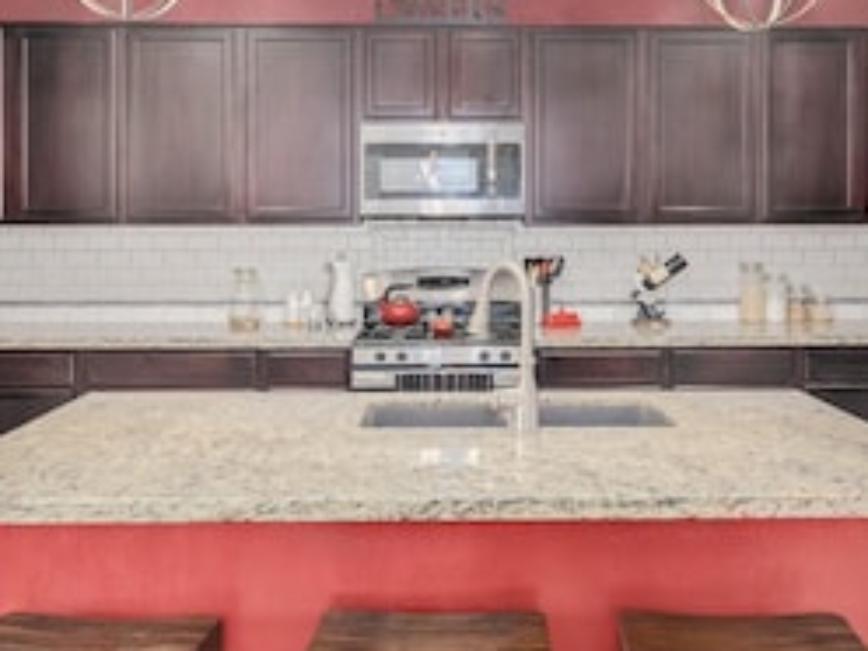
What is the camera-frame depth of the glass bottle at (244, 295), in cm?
540.6
